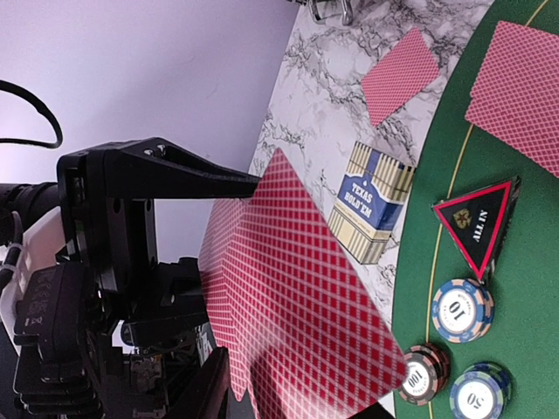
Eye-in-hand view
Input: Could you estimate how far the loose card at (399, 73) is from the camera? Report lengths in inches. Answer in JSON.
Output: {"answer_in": 9.3}
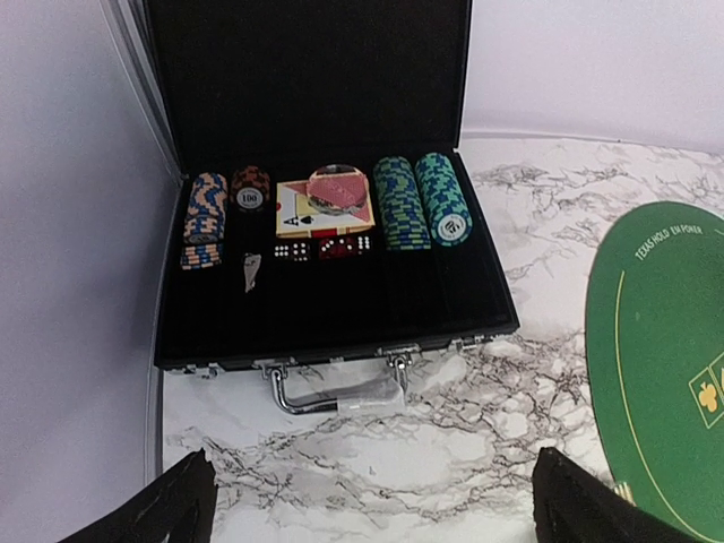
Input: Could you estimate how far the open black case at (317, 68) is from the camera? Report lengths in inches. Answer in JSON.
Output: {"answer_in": 12.3}
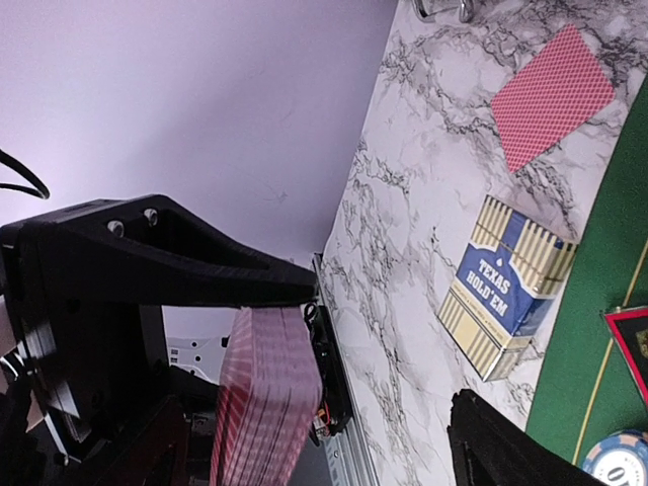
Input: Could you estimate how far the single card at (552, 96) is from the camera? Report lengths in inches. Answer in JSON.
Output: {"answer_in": 6.3}
